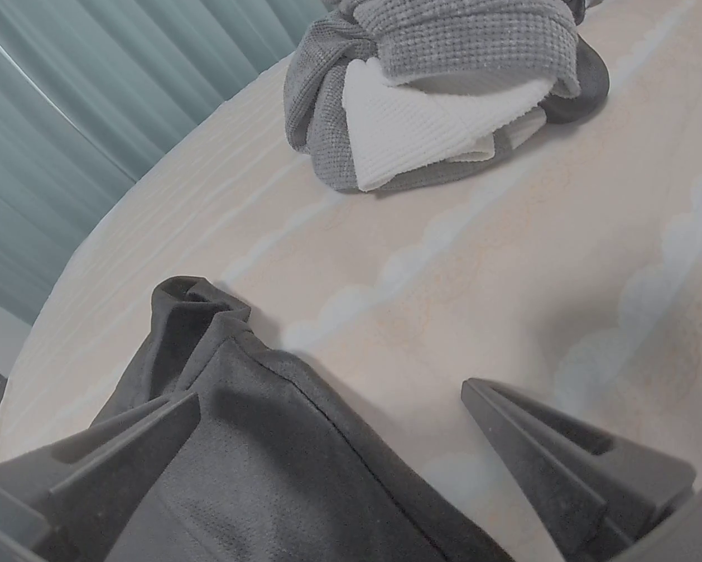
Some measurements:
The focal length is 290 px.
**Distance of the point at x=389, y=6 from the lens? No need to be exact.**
Roughly 8 cm

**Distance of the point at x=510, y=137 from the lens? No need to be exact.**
Roughly 12 cm

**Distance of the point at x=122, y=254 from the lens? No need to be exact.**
Roughly 39 cm

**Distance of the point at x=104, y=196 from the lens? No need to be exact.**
Roughly 115 cm

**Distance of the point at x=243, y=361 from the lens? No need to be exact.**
Roughly 11 cm

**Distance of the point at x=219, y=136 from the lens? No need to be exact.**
Roughly 49 cm

